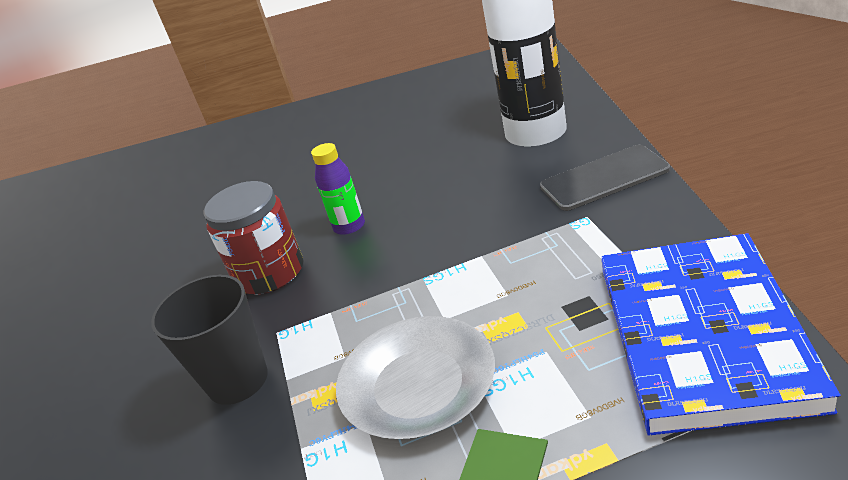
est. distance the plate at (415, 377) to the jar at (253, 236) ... 10.1 inches
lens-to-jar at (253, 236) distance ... 32.1 inches
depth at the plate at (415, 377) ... 27.4 inches
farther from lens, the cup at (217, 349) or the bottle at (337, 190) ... The bottle
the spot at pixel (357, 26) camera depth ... 168.2 inches
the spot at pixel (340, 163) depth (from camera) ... 35.1 inches
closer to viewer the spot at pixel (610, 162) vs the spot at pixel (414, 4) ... The spot at pixel (610, 162)
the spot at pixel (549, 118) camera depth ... 38.8 inches
